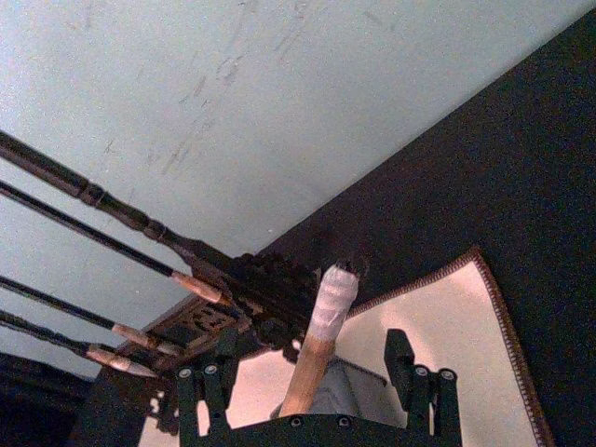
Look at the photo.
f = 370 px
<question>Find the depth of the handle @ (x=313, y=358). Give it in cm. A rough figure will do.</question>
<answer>16cm</answer>
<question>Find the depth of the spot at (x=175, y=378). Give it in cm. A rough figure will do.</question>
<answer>44cm</answer>
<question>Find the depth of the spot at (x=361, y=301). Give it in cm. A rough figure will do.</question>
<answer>30cm</answer>
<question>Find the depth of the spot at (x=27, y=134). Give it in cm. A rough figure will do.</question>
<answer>39cm</answer>
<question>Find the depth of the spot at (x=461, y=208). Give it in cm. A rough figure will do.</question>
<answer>26cm</answer>
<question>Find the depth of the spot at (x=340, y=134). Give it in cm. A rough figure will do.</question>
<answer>36cm</answer>
